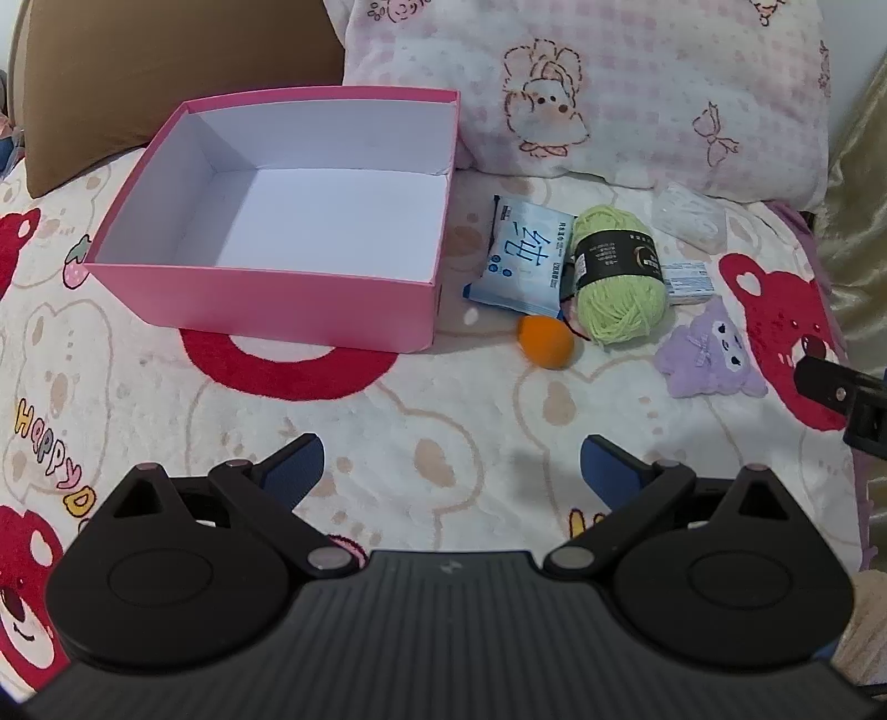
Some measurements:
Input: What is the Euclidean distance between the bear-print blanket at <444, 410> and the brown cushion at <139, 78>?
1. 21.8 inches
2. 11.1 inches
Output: 1. 21.8 inches
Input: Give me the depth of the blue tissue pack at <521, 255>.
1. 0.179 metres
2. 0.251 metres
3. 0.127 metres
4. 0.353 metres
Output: 4. 0.353 metres
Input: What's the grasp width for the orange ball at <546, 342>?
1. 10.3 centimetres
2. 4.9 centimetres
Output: 2. 4.9 centimetres
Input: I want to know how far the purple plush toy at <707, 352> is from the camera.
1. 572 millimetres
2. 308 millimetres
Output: 2. 308 millimetres
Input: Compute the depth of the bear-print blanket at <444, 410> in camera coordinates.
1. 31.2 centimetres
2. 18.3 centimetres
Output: 1. 31.2 centimetres
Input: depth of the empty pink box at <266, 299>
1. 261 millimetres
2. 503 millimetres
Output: 1. 261 millimetres
